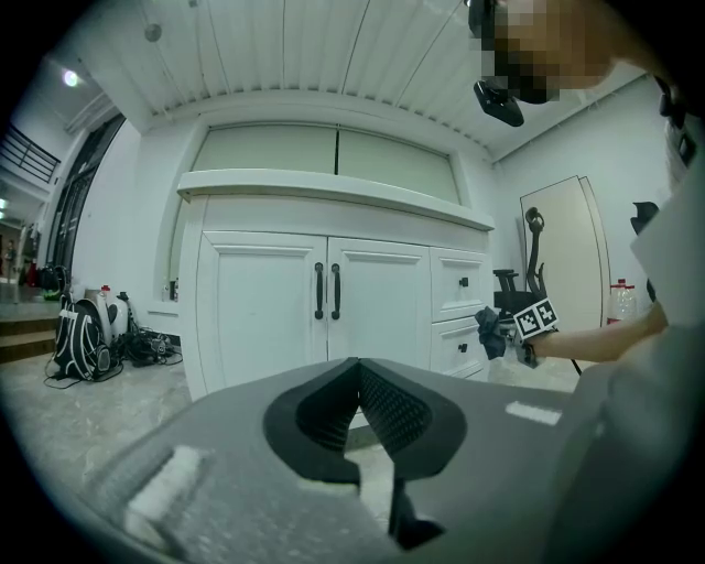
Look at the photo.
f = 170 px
Can you tell me whether the surface at (414, 158) or the surface at (358, 190) is closer to the camera?
That would be the surface at (358, 190).
Can you tell me whether the surface at (292, 355) or the surface at (382, 289) is closer to the camera?
That would be the surface at (292, 355).
Can you tell me whether the surface at (412, 188) or the surface at (217, 300) is closer to the camera?
That would be the surface at (217, 300).
